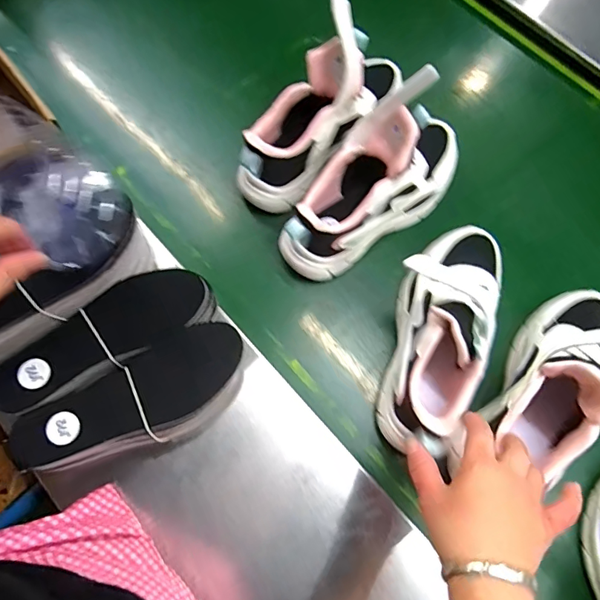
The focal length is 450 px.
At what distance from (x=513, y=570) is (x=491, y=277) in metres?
0.273

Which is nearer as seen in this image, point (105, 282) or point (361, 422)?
point (105, 282)

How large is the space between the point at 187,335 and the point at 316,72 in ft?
1.010

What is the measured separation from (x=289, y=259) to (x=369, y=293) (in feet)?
0.341

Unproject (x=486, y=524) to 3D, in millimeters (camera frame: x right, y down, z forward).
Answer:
(117, 141, 280)

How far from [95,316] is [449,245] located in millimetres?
373

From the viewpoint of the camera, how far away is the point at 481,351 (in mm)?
387

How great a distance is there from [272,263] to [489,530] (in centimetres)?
35.4

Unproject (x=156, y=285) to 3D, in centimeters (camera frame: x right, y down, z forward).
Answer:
(-14.1, -1.4, 44.2)

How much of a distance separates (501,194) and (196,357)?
0.409 meters

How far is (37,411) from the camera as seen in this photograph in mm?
400

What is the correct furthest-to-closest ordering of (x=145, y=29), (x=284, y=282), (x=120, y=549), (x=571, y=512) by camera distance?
(x=145, y=29), (x=284, y=282), (x=120, y=549), (x=571, y=512)

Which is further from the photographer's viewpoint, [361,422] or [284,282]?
[284,282]

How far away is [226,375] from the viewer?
1.327 ft

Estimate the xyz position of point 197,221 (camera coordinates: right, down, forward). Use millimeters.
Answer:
(-136, -104, 596)

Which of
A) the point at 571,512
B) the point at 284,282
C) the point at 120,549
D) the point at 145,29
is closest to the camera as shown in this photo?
the point at 571,512

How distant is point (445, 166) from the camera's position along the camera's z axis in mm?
515

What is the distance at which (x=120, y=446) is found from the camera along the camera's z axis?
16.10 inches

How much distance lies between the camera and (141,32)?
2.460ft

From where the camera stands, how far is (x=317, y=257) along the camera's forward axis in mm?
481

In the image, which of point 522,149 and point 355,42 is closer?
point 355,42

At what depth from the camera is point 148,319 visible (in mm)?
431

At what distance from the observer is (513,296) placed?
0.512 metres
